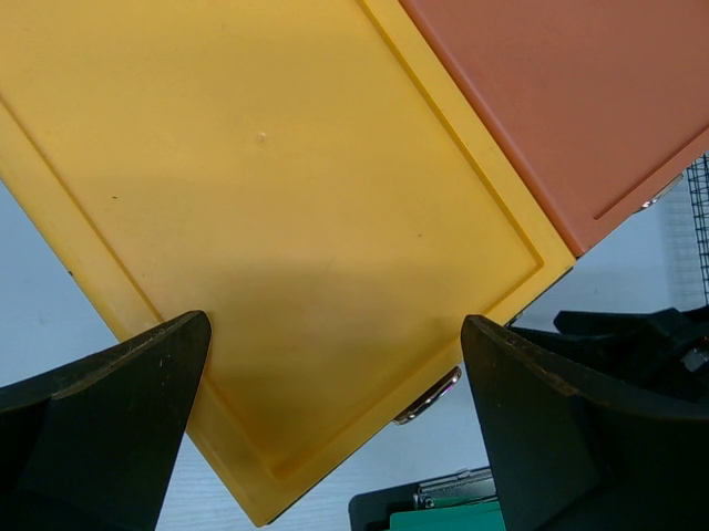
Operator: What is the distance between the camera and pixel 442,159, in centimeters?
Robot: About 17.7 cm.
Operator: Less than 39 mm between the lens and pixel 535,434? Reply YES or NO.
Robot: NO
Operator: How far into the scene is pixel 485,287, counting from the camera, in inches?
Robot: Close to 6.8 in.
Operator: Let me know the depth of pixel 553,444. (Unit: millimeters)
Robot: It's about 85 mm away.
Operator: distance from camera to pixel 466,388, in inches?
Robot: It's 16.2 in away.
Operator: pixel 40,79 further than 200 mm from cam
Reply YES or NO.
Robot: NO
